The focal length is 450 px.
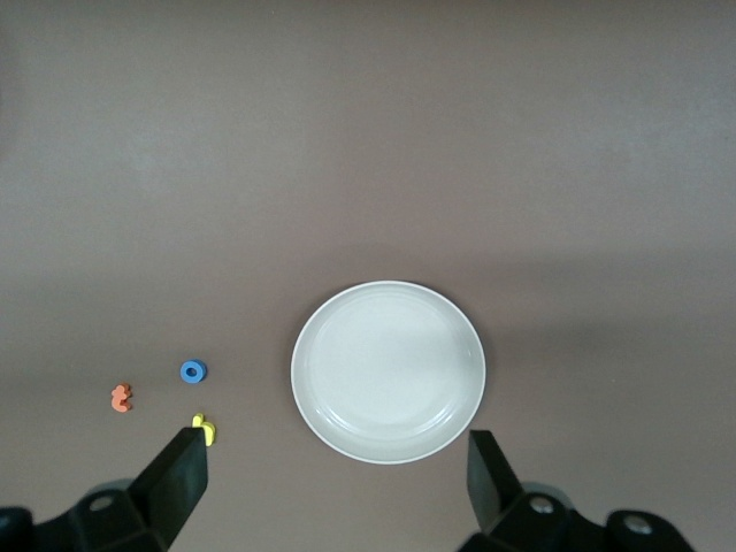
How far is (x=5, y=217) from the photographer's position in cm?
45.6

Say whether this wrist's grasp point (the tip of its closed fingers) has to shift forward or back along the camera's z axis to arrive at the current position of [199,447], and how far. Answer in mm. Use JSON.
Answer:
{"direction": "back", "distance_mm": 20}

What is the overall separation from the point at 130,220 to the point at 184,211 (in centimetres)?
5.8

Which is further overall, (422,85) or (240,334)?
(240,334)

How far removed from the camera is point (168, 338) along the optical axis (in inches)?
18.80

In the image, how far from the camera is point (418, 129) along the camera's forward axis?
1.421 ft

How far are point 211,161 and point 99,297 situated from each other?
0.625ft

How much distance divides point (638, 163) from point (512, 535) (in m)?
0.446

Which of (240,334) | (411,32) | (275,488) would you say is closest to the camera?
(411,32)

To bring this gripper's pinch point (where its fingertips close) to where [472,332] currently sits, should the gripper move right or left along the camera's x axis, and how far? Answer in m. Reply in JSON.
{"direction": "right", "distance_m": 0.113}

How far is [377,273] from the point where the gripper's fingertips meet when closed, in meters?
0.304

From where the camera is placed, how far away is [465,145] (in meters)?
0.435

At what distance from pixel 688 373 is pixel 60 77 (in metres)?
0.710

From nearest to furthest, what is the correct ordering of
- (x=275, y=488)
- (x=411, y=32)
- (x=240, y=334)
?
1. (x=411, y=32)
2. (x=240, y=334)
3. (x=275, y=488)

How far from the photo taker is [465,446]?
1.617ft

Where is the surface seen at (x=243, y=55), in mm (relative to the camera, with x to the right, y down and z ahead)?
(-122, -213, 424)

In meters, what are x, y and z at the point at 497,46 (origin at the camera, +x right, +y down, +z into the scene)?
(0.120, -0.219, 0.418)

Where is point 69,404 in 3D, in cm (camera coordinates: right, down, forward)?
(-33.7, 14.2, 49.4)

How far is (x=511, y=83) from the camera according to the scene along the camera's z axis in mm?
424

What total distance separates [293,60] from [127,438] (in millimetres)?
447

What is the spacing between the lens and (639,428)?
48.4 centimetres

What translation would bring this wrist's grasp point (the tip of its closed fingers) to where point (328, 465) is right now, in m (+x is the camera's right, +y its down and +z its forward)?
(-0.037, 0.152, 0.337)

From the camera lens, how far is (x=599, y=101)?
425 millimetres

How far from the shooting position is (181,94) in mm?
431

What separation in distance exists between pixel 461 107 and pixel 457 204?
0.092m

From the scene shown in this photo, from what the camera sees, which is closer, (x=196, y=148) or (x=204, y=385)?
(x=196, y=148)

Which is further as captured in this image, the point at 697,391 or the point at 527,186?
the point at 697,391
